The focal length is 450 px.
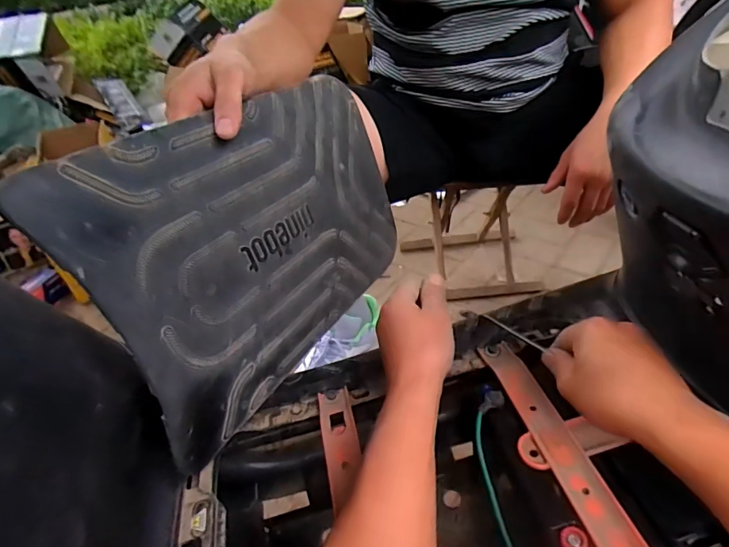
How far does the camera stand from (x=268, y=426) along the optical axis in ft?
1.525

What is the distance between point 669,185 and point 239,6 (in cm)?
246.3

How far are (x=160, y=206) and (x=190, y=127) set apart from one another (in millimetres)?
84

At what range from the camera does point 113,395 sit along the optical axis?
342 mm

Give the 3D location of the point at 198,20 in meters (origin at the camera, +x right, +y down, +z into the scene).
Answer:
(-0.647, -0.989, 1.768)

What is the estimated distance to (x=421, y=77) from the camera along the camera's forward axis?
764 mm

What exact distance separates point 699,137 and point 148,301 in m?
0.390

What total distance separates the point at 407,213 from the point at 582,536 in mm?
1127

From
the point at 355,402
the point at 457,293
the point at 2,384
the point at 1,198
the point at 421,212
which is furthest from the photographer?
the point at 421,212

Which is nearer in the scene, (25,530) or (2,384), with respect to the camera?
(25,530)

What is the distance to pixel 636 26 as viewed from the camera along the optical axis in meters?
0.691

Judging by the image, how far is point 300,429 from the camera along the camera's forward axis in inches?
19.48

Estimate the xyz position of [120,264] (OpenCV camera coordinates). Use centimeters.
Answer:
(-18.1, -0.6, 33.7)

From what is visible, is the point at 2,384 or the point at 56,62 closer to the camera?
the point at 2,384

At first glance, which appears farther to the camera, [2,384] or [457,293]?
[457,293]

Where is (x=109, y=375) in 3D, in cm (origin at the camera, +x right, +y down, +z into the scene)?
(-19.5, 7.9, 34.9)

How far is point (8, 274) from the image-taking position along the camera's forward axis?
1.342 m

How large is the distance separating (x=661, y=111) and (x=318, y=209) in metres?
0.337

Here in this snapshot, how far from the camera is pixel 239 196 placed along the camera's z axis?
42.7cm

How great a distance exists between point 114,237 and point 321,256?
0.750ft

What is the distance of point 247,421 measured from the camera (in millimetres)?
452

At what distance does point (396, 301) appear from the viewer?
40.1 centimetres

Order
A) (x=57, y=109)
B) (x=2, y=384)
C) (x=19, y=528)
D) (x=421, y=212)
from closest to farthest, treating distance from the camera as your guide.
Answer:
1. (x=19, y=528)
2. (x=2, y=384)
3. (x=421, y=212)
4. (x=57, y=109)
